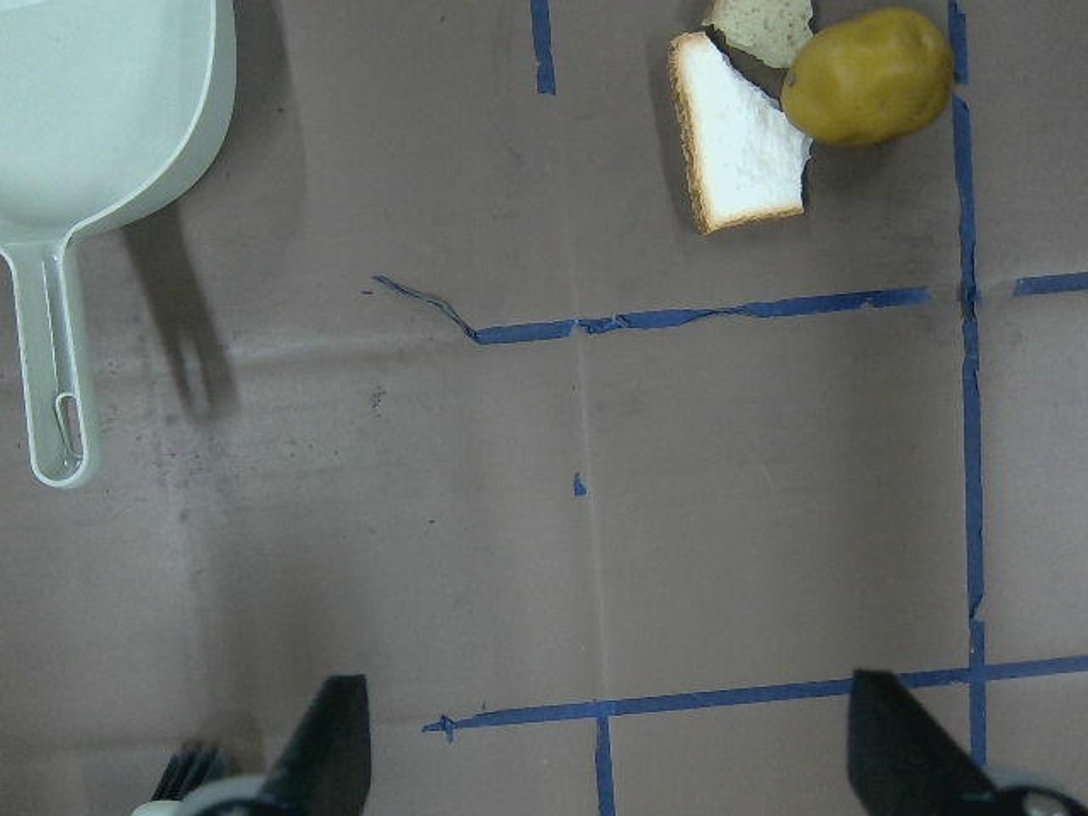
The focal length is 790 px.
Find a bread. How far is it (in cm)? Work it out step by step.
Location: (745, 153)
Edge pixels: (682, 136), (784, 118)
Apparent span = √((784 - 682)² + (136 - 118)²) = 104 px
Real span ≈ 5.7 cm
Depth = focal length · real span / apparent span = 790 · 5.7 / 104 = 43.3 cm
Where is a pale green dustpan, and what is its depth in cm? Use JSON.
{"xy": [114, 85], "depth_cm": 45.1}
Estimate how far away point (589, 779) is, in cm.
50.3
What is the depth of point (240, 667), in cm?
49.3
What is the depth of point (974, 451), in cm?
47.9
